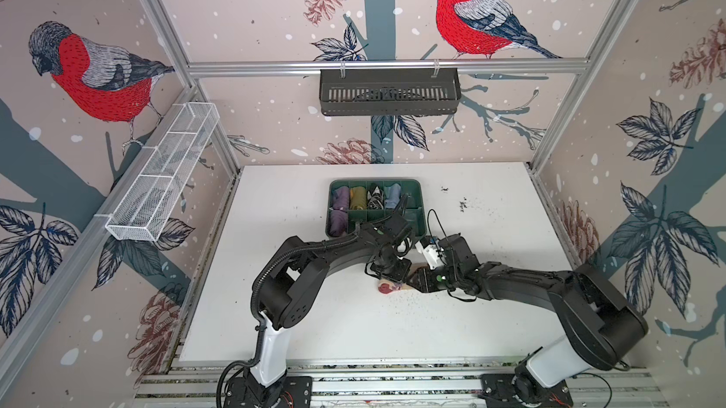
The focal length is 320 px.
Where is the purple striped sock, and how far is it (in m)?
(338, 219), 0.980 m
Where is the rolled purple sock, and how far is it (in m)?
(340, 195), 1.060 m
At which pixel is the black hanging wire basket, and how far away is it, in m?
(434, 95), 0.944 m
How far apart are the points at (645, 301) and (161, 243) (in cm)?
124.6
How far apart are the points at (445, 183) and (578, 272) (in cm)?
69.0
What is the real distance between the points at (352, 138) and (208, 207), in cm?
58.2
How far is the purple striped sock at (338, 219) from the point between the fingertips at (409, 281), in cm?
28.2
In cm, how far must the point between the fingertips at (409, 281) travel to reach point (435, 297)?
8.8
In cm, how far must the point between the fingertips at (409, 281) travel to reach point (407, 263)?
9.7
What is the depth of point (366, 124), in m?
1.135
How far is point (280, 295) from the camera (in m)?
0.511
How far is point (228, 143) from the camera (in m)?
1.175
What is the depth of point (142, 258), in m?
0.786
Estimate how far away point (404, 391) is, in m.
0.758
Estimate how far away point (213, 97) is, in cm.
103.1
